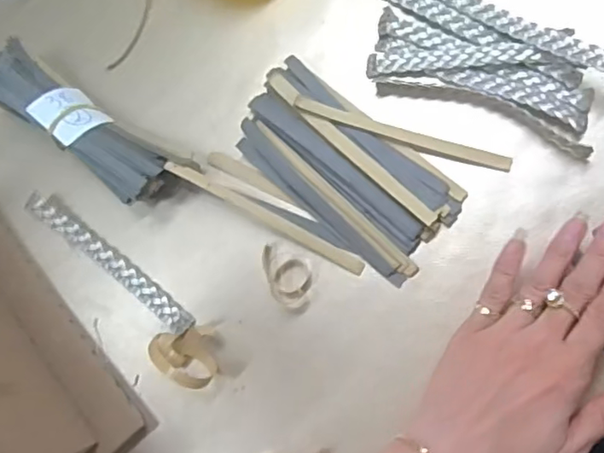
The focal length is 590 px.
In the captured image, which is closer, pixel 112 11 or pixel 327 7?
pixel 327 7

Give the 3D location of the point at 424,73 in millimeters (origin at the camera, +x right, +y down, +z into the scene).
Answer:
(78, -95, 361)

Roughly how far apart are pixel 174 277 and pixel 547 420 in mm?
241

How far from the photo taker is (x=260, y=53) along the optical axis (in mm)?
395

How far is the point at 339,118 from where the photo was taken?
364mm

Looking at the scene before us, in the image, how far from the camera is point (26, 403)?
358 mm

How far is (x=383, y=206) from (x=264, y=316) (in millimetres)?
101

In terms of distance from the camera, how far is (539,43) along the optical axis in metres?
0.333

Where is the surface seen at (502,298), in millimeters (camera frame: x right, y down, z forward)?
(108, 39, 302)

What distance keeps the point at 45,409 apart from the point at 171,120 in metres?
0.192

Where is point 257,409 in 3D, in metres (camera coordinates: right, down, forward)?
(-0.025, 0.112, 0.361)

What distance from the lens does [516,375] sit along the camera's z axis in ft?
0.908

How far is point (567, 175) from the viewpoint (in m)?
0.328

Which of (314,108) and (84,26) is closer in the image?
(314,108)

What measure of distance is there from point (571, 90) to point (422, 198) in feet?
0.361

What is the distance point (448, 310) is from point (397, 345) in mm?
37

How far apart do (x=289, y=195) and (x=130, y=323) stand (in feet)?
0.424

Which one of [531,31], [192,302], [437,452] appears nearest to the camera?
[437,452]

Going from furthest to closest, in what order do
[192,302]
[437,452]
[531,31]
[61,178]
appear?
[61,178]
[192,302]
[531,31]
[437,452]

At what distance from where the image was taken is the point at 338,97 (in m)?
0.368

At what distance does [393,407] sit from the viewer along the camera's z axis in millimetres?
335

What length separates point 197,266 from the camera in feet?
1.271

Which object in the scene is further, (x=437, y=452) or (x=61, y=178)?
(x=61, y=178)
